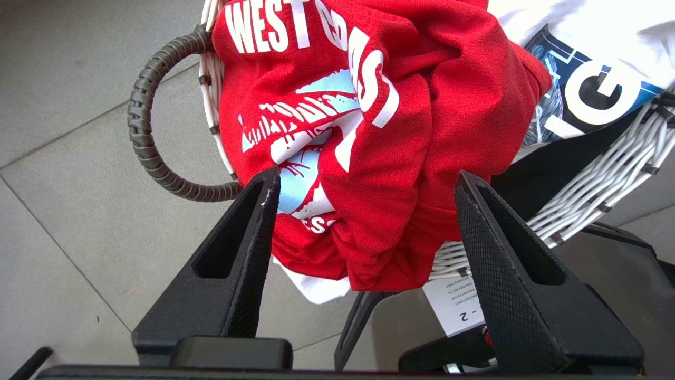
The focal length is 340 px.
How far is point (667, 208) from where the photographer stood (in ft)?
2.309

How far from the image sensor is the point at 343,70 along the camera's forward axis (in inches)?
6.95

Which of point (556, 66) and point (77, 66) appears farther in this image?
point (77, 66)

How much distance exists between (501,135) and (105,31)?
24.40 inches

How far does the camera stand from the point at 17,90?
557 millimetres

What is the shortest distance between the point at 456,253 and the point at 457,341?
0.634ft

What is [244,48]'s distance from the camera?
0.197m

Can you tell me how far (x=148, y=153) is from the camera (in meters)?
0.209

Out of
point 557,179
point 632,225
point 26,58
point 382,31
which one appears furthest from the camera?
point 632,225

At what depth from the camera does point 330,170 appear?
18.4cm

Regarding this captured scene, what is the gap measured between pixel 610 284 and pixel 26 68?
90.4 cm

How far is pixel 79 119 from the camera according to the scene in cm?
57.9

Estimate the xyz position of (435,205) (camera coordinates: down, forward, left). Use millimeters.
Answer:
(6, 189, -55)

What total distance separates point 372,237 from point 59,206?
68.6cm

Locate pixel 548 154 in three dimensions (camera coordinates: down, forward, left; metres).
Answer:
(-0.034, 0.286, -0.181)

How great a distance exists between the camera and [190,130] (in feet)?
1.970

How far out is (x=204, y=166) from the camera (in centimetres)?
62.1

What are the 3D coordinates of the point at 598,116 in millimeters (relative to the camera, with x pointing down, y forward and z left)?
(-57, 246, -193)

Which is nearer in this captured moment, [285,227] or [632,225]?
[285,227]

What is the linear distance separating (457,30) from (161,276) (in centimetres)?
71.0

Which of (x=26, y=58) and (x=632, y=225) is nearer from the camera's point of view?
(x=26, y=58)

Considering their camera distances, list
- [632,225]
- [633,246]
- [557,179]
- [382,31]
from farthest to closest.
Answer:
[632,225], [633,246], [557,179], [382,31]

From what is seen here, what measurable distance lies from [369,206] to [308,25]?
0.318 ft
